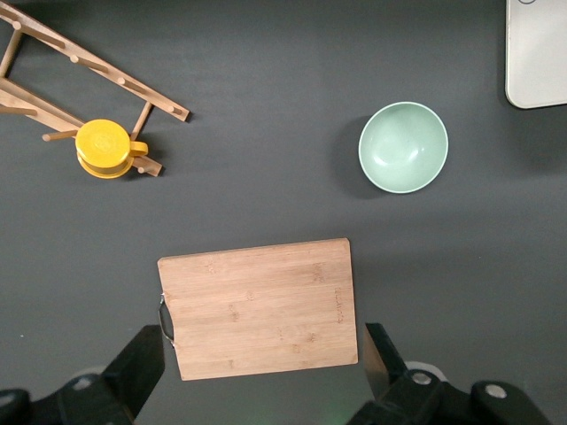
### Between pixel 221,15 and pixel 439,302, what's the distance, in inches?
around 24 inches

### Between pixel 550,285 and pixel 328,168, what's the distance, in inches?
around 18 inches

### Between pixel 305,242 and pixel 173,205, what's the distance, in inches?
around 9 inches

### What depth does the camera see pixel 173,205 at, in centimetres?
around 58 centimetres

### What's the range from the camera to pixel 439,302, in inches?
around 24 inches

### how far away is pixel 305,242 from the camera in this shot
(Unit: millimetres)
around 593 millimetres

